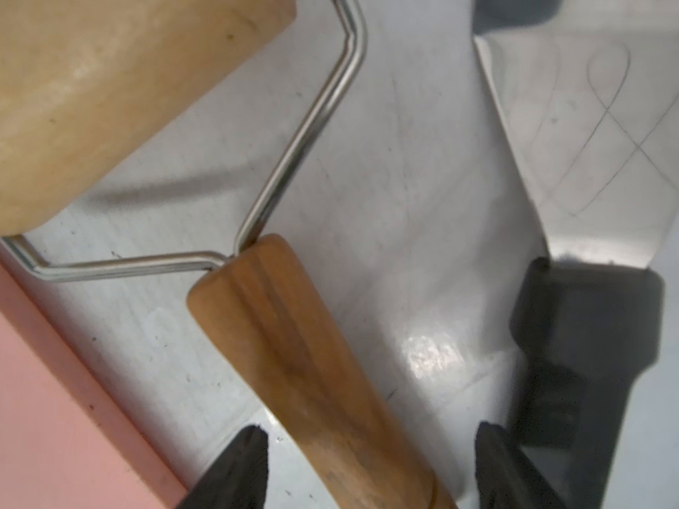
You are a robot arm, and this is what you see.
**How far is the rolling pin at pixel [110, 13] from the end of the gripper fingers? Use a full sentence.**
Right now, the rolling pin at pixel [110, 13] is 10.4 cm from the gripper tips.

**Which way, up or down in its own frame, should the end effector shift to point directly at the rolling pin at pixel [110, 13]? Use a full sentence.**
For pointing at the rolling pin at pixel [110, 13], the required vertical shift in the gripper's frame is up.

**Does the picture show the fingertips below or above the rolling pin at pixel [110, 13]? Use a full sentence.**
In the picture, the fingertips are below the rolling pin at pixel [110, 13].

